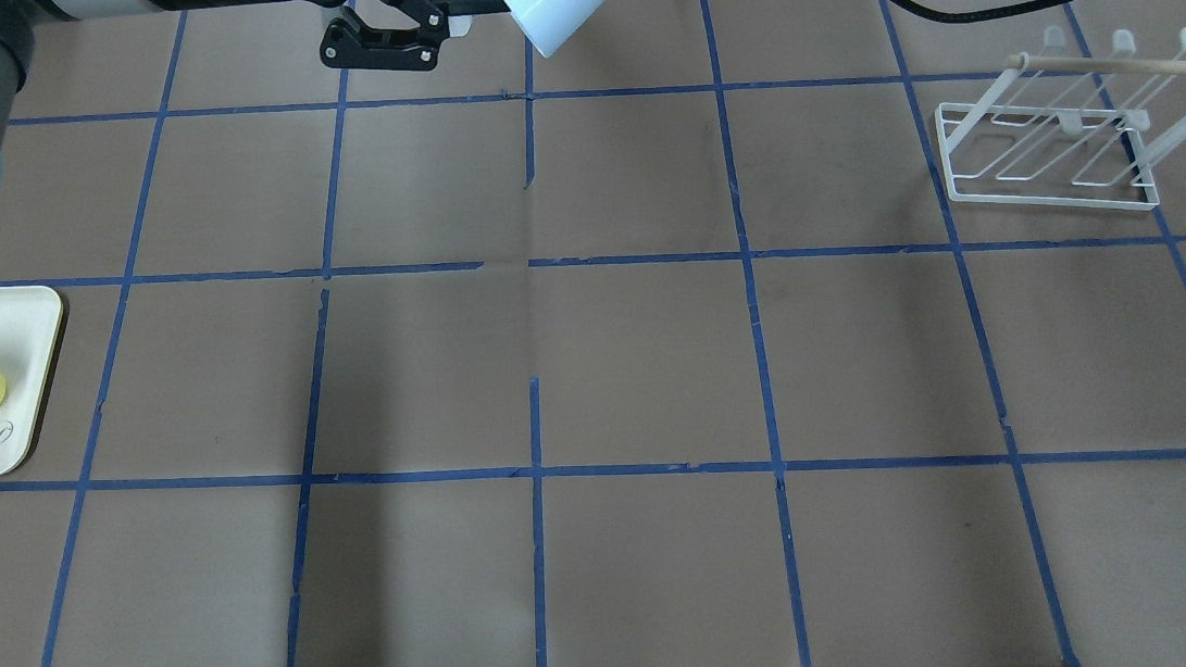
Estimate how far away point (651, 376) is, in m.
0.825
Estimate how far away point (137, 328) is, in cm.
87.3
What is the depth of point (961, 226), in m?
0.871
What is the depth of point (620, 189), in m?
0.920
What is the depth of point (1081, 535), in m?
0.734
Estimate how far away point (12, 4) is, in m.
0.341
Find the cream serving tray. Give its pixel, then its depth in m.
(16, 329), 0.879 m
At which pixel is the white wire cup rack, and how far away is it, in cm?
(1090, 141), 89.0 cm
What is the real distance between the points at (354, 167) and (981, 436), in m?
0.759
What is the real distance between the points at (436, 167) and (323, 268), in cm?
18.6
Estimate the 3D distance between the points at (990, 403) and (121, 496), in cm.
91.7
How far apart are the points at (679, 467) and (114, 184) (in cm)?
76.4
